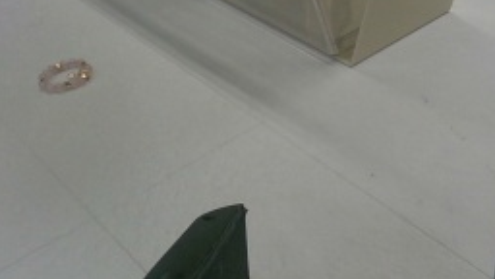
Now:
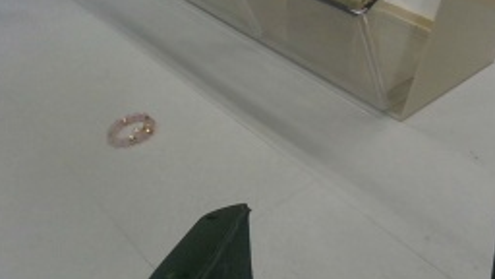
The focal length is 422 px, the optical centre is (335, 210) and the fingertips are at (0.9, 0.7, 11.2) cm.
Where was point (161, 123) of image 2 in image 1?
[99, 69]
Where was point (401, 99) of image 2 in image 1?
[350, 45]
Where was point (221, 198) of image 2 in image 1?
[162, 141]
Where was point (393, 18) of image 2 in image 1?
out of view
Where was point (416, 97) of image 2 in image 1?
[366, 44]
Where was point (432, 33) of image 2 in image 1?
out of view
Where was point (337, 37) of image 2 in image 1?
out of view
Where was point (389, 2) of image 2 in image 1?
out of view
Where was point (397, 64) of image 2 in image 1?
[346, 12]
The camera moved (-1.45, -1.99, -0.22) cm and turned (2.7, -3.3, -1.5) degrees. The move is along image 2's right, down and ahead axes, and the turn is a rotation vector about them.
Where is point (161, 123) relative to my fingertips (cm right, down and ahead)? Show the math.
Match in image 1: (99, 69)
Lens distortion: small
Without the rotation = (99, 69) rotated by (-2.7, 3.3, 1.5) degrees = (136, 89)
Shift in y = 89 - 123 = -34 px
Pixels from centre = 89 - 210 = -121 px
Depth = (focal length * move down - pixels from centre * move ahead) / shift = (422 * (-1.99) - (-121) * (-0.22)) / (-34) = (-839.78 - 26.62) / (-34) = -866.4 / (-34) = 25.5 cm
Right of the camera = (x - centre x) * depth / focal length = (161 - 335) * 25.5 / 422 = -10.5 cm
Down from the camera = (y - centre y) * depth / focal length = (123 - 210) * 25.5 / 422 = -5.3 cm
Offset = (right, down, depth) - fingertips = (-10.5, -5.3, 25.5) - (0.9, 0.7, 11.2) = (-11.4, -6.0, 14.3) cm
Would the fingertips close on that exact spot? no
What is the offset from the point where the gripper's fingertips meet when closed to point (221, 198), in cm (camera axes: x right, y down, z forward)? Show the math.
Match in image 1: (162, 141)
Lens distortion: small
Without the rotation = (162, 141) rotated by (-2.7, 3.3, 1.5) degrees = (192, 158)
Shift in y = 158 - 198 = -40 px
Pixels from centre = 158 - 210 = -52 px
Depth = (focal length * move down - pixels from centre * move ahead) / shift = (422 * (-1.99) - (-52) * (-0.22)) / (-40) = (-839.78 - 11.44) / (-40) = -851.22 / (-40) = 21.3 cm
Right of the camera = (x - centre x) * depth / focal length = (221 - 335) * 21.3 / 422 = -5.8 cm
Down from the camera = (y - centre y) * depth / focal length = (198 - 210) * 21.3 / 422 = -0.6 cm
Offset = (right, down, depth) - fingertips = (-5.8, -0.6, 21.3) - (0.9, 0.7, 11.2) = (-6.7, -1.3, 10.1) cm
Would the fingertips close on that exact spot? no
